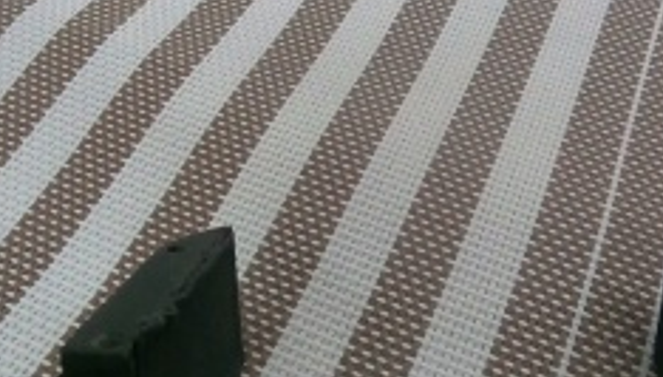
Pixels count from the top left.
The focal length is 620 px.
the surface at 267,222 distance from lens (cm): 11.8
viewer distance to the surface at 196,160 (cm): 12.7
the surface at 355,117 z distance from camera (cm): 13.1
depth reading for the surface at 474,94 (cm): 13.2
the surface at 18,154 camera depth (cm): 13.1
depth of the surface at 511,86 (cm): 13.2
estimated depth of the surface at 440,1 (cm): 14.9
